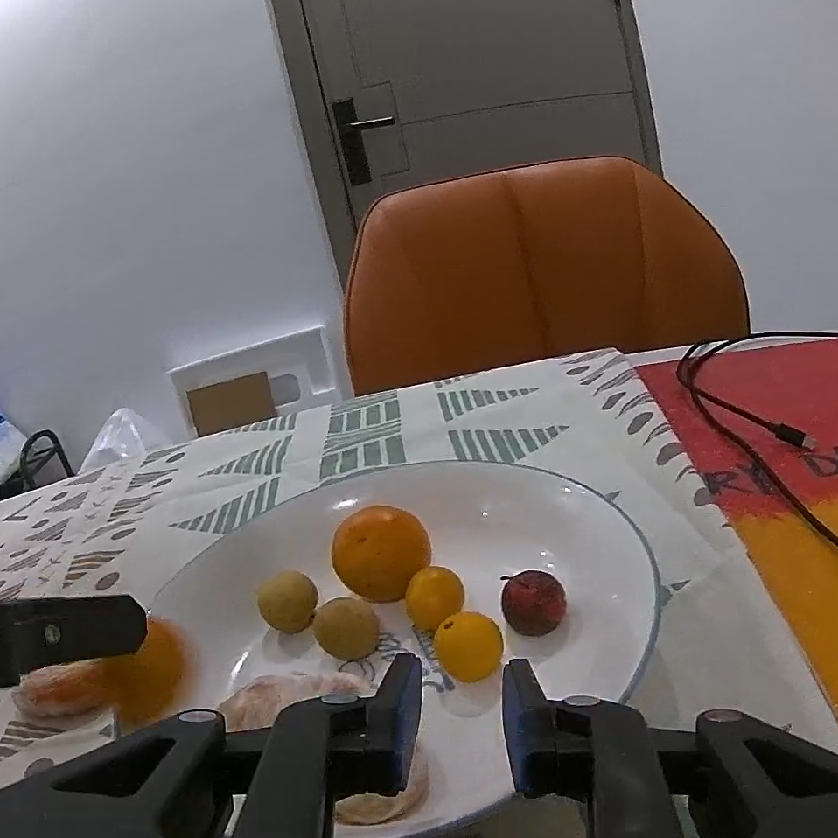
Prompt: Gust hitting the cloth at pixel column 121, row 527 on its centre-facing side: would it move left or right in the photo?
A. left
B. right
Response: A

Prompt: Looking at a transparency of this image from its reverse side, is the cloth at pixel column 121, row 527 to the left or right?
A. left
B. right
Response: B

